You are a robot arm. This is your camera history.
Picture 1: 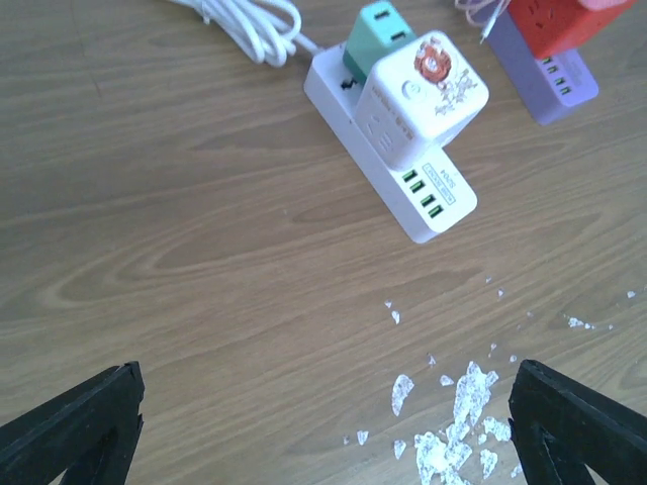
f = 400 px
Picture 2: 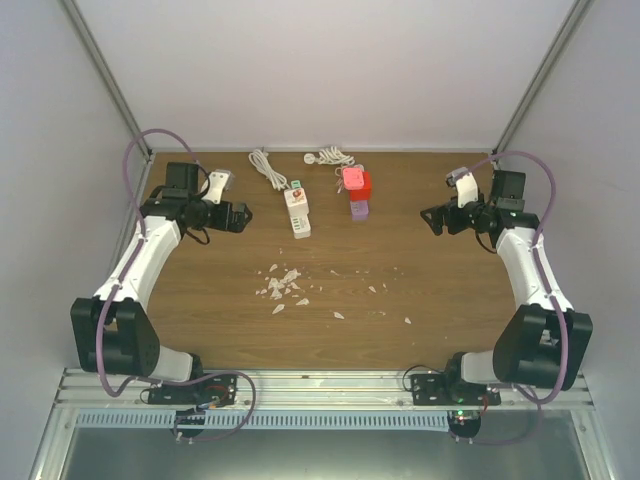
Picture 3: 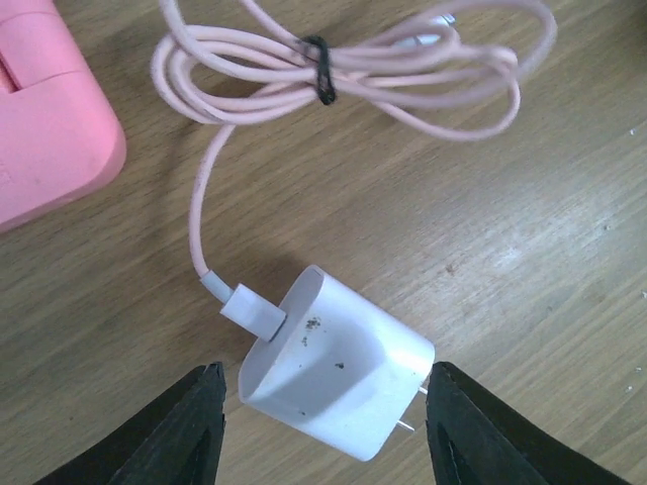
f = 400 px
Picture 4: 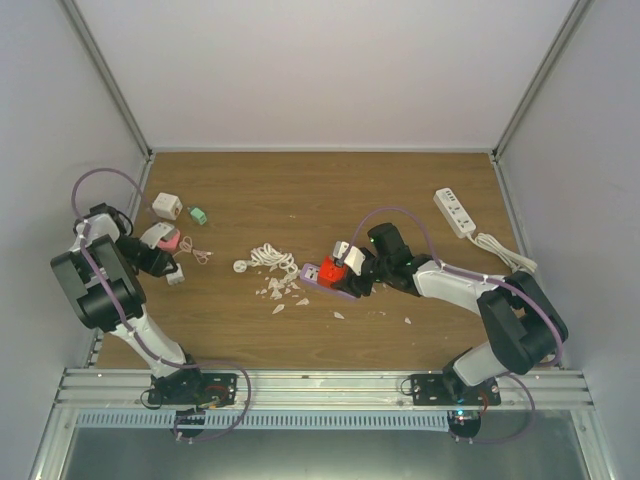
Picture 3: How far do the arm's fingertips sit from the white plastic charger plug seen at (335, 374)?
Distance is 0.5 inches.
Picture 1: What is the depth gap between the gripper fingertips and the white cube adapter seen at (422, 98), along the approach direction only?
The white cube adapter seen at (422, 98) is 6.7 inches ahead.
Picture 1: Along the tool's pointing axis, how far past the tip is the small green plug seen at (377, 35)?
I'd say 8.3 inches.
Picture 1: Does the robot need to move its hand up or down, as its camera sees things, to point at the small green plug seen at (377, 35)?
Up.
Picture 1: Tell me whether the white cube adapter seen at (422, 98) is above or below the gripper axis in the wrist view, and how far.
The white cube adapter seen at (422, 98) is 2.0 inches up.
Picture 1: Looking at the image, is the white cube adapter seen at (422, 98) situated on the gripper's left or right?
Hmm, right.
